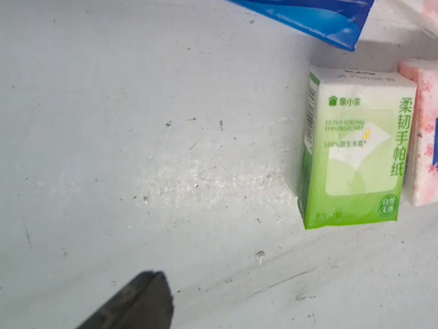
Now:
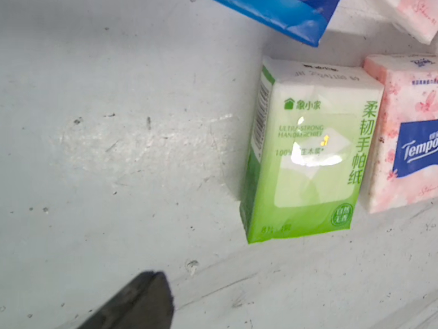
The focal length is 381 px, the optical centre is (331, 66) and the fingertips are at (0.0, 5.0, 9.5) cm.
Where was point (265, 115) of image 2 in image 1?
[313, 113]
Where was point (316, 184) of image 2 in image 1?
[362, 174]
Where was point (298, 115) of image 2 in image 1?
[341, 111]
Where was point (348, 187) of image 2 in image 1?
[392, 178]
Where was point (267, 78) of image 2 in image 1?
[314, 81]
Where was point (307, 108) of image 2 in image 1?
[349, 104]
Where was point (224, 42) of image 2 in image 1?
[278, 55]
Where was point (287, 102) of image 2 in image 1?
[331, 99]
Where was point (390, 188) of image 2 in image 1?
[432, 182]
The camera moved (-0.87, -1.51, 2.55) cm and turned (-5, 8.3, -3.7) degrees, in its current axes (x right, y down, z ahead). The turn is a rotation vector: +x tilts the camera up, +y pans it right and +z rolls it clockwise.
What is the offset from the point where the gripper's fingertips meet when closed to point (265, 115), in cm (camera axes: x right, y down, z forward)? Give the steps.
In image 1: (313, 113)
Lens distortion: small
Without the rotation = (313, 113) rotated by (5, -8.3, 3.7) degrees = (255, 77)
Parallax in y = 77 − 115 = -38 px
Pixels from centre = 77 − 66 = 11 px
Depth = (focal length × move down − pixels from centre × move ahead) ÷ parallax = (381 × (-1.51) − 11 × 2.55) ÷ (-38) = (-575.31 − 28.05) ÷ (-38) = -603.36 ÷ (-38) = 15.9 cm
Right of the camera ≈ -2.8 cm
Down from the camera ≈ 1.9 cm
From the fingertips = (right, down, depth) − fingertips = (-2.8, 1.9, 15.9) − (0.0, 5.0, 9.5) = (-2.8, -3.1, 6.4) cm
Between the fingers? no
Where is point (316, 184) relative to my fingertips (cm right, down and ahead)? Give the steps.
In image 1: (362, 174)
Lens distortion: small
Without the rotation = (362, 174) rotated by (5, -8.3, 3.7) degrees = (301, 139)
Parallax in y = 139 − 184 = -45 px
Pixels from centre = 139 − 66 = 73 px
Depth = (focal length × move down − pixels from centre × move ahead) ÷ parallax = (381 × (-1.51) − 73 × 2.55) ÷ (-45) = (-575.31 − 186.15) ÷ (-45) = -761.46 ÷ (-45) = 16.9 cm
Right of the camera ≈ -0.7 cm
Down from the camera ≈ 4.9 cm
From the fingertips = (right, down, depth) − fingertips = (-0.7, 4.9, 16.9) − (0.0, 5.0, 9.5) = (-0.7, -0.1, 7.4) cm
Between the fingers? no
